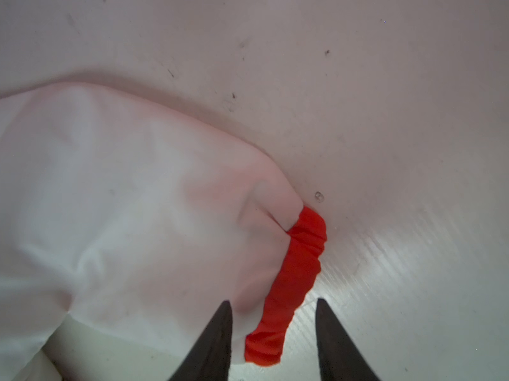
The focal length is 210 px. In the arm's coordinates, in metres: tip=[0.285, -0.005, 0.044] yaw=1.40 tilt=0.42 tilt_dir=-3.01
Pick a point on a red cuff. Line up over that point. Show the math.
Red cuff: at (294, 274)
Going straight down, the gripper lands at: (283, 289)
Offset right in the image ≈ 0.006 m
Offset up in the image ≈ 0.007 m
Image right, in the arm's axes = (cos(yaw), sin(yaw)) = (cos(1.40), sin(1.40)) = (0.170, 0.985)
Image up, in the arm's axes = (-sin(yaw), cos(yaw)) = (-0.985, 0.170)
Move = offset right * image right + offset up * image up = 0.006 * (0.170, 0.985) + 0.007 * (-0.985, 0.170) = (-0.006, 0.007) m
Target = tip + move = (0.285, -0.005) + (-0.006, 0.007) = (0.279, 0.002) m
Distance to move = sqrt((-0.006)^2 + 0.007^2) = 0.009 m
Lined up to begin with (within 0.02 m)? 0.009 < 0.02, so yes
